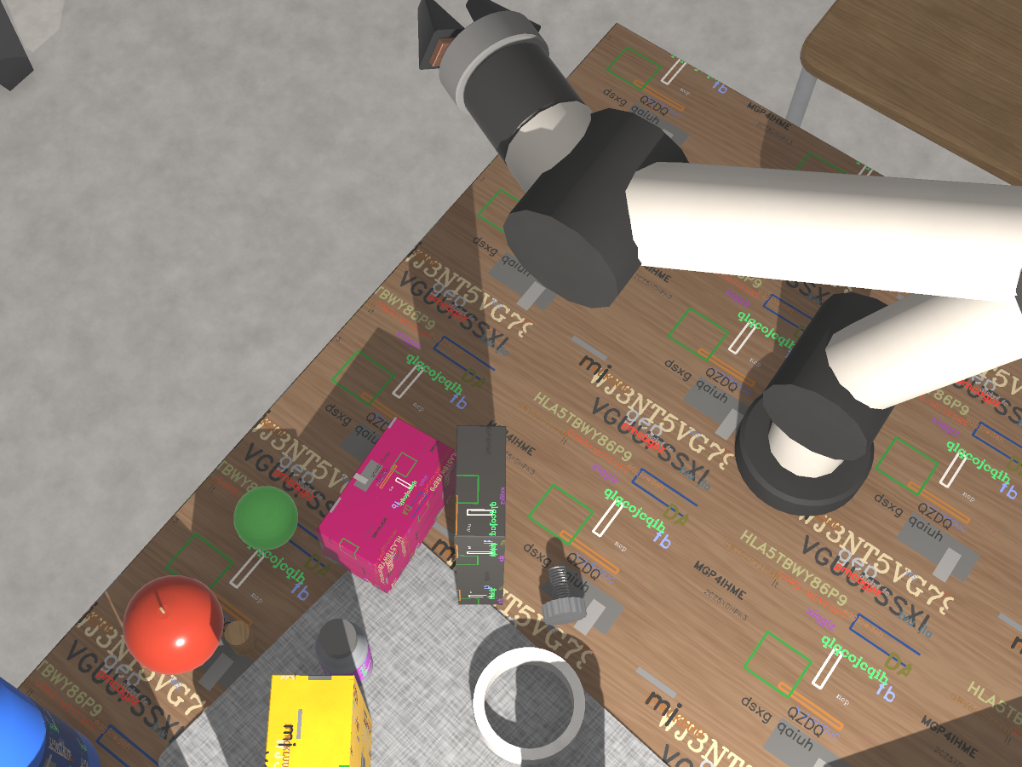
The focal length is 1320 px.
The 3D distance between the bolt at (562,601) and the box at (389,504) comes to 171 millimeters.
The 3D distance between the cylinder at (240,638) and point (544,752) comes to 274 millimeters.
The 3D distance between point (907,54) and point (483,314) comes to 1079 millimeters.
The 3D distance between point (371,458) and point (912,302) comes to 475 millimeters.
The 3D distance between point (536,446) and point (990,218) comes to 547 millimeters.
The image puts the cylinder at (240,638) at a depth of 1124 millimeters.
